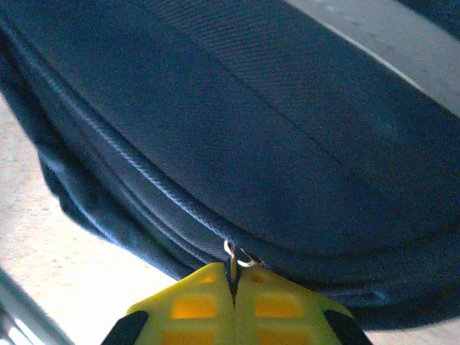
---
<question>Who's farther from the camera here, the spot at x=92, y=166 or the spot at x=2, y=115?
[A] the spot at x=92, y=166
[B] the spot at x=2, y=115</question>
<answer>B</answer>
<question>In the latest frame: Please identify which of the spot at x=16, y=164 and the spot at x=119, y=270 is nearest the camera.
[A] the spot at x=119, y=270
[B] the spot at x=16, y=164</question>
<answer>A</answer>
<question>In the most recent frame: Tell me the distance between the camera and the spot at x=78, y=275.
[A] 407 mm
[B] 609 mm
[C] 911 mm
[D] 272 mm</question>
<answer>D</answer>
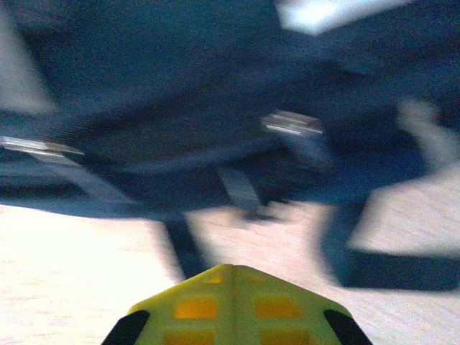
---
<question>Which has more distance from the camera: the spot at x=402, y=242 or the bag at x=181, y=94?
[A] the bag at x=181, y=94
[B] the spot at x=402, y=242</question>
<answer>B</answer>
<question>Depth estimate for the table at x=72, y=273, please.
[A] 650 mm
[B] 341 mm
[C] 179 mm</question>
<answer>C</answer>
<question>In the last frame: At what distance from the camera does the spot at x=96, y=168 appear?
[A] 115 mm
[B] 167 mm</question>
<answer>B</answer>
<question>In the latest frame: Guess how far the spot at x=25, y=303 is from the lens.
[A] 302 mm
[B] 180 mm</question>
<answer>B</answer>
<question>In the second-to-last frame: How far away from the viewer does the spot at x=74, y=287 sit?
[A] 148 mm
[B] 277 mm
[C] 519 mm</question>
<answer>B</answer>
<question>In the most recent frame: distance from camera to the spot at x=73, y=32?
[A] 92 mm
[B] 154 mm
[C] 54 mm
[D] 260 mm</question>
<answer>B</answer>
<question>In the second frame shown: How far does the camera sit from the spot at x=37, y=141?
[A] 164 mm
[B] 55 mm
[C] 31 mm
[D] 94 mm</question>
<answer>A</answer>
